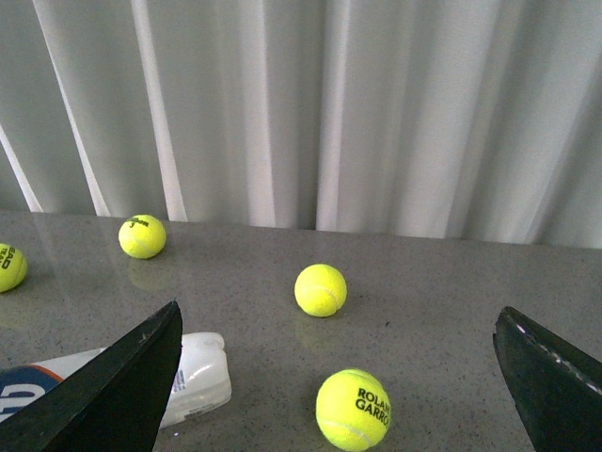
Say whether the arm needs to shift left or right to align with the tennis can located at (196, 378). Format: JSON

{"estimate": "left"}

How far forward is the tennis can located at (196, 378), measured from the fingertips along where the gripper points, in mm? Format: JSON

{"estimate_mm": 156}

